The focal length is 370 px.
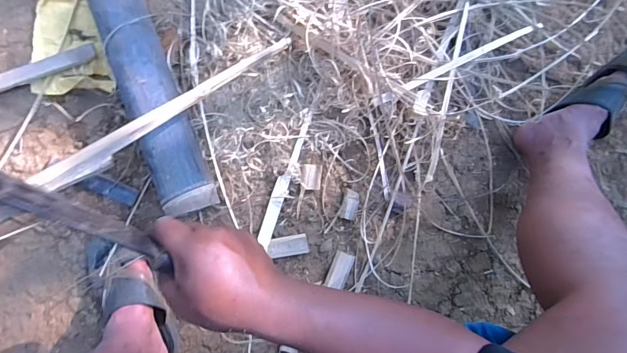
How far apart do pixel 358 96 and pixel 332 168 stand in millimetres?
148

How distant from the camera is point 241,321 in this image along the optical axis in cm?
31.8

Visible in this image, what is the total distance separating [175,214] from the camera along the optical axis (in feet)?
2.077

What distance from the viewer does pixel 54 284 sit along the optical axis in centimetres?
72.1

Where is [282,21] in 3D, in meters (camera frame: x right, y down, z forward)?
(-0.059, -0.299, 0.717)

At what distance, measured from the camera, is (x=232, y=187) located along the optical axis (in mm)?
716

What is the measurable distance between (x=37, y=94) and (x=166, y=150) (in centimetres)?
30.7

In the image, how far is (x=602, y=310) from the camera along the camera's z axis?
391mm

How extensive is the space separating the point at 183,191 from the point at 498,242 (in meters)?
0.602

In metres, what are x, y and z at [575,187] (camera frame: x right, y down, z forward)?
(0.409, 0.018, 0.544)

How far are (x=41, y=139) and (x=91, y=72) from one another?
15.8 cm

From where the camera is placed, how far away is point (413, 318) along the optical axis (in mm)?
346

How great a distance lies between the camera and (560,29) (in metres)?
0.706

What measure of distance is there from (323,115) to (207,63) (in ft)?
0.792

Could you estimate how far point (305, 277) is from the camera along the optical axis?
2.350 ft

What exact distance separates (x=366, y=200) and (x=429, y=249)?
16.0 centimetres

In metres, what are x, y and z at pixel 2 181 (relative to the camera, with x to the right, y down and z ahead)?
(-0.222, 0.003, 0.280)

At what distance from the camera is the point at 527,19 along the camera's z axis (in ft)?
2.312
